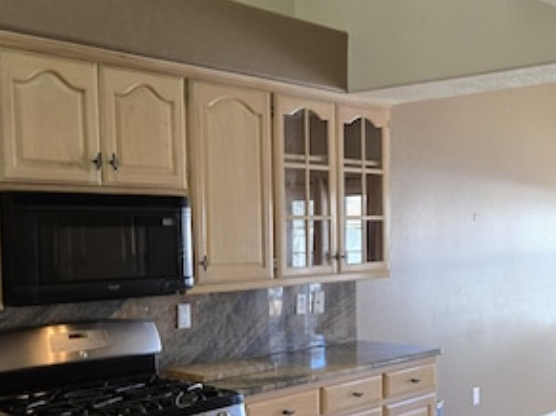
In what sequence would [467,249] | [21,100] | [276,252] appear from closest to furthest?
1. [21,100]
2. [276,252]
3. [467,249]

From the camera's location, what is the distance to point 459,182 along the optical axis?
489 centimetres

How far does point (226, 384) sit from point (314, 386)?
39 centimetres

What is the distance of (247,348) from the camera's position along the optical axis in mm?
3726

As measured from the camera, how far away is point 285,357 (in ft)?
12.0

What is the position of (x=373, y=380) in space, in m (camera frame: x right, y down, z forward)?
(0.45, 0.81, 3.47)

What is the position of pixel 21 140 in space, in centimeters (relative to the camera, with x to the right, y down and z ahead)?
(-86, -22, 271)

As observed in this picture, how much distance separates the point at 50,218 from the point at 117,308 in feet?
2.28

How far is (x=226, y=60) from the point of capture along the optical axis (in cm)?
322

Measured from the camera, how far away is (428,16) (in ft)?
11.1

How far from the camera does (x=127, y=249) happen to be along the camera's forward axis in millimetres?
2944

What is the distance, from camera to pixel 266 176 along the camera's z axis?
11.3ft

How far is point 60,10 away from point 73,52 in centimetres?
15

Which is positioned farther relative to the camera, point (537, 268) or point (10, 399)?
point (537, 268)

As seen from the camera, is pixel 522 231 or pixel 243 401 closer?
pixel 243 401

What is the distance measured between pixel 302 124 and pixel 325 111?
143 millimetres

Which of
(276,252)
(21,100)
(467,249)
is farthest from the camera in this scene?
(467,249)

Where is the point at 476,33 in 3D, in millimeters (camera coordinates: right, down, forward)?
(832, -726, 3175)

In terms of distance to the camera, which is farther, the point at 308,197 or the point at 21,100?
the point at 308,197

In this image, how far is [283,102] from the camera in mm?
3514

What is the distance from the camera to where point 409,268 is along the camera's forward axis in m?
4.54

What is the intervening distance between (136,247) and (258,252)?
61 centimetres

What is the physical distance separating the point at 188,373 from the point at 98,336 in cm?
40
